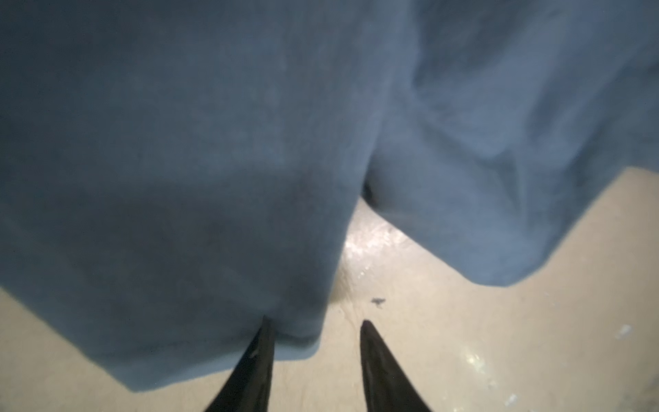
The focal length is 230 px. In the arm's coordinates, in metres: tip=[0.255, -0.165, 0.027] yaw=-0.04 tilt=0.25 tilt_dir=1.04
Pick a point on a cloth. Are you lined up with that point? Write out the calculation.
Cloth: pixel (179, 245)
Spot straight below the gripper: (311, 311)
Offset right in the picture: about -0.052 m
Offset up in the picture: about 0.033 m
Picture right, in the arm's axes = (cos(yaw), sin(yaw)) = (cos(-0.04), sin(-0.04)) = (0.999, -0.040)
Picture up, in the arm's axes = (-sin(yaw), cos(yaw)) = (0.040, 0.999)
Move = offset right * picture right + offset up * picture up = -0.052 * (0.999, -0.040) + 0.033 * (0.040, 0.999) = (-0.051, 0.035) m
Target = tip + move = (0.255, -0.165) + (-0.051, 0.035) = (0.204, -0.130) m
Distance to move = sqrt((-0.051)^2 + 0.035^2) = 0.062 m
Lined up (within 0.02 m)? 0.062 >= 0.02, so no
